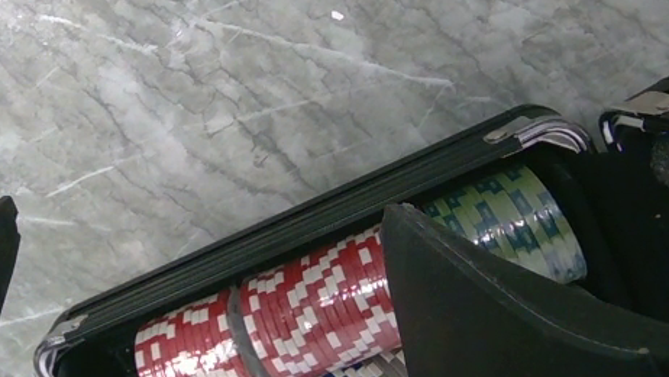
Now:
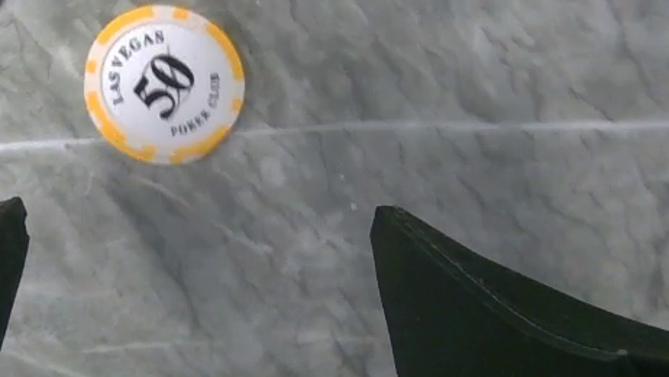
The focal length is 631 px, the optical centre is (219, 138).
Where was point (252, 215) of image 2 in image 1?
[132, 21]
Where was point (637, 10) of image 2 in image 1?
out of view
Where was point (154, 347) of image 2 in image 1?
[101, 173]
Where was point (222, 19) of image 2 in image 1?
out of view
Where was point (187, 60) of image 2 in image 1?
out of view
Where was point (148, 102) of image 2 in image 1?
out of view
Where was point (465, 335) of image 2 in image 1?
on the gripper
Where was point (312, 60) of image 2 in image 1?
out of view
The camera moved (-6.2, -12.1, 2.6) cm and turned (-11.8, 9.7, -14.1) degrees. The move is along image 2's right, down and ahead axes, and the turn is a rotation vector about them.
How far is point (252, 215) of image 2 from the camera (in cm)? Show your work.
In image 1: (132, 21)
Lens distortion: small
Corrected for the turn = (132, 21) rotated by (11.8, -9.7, 14.1) degrees = (62, -161)
Shift in y = -161 − 215 = -376 px
Pixels from centre = -161 − 138 = -299 px
Depth = (focal length × move down − pixels from centre × move ahead) / shift = (631 × (-12.1) − (-299) × 2.6) / (-376) = (-7635.1 − (-777.4)) / (-376) = -6857.7 / (-376) = 18.2 cm
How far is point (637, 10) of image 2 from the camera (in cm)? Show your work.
In image 1: out of view, so can't triangulate
Depth ≈ 15.0 cm
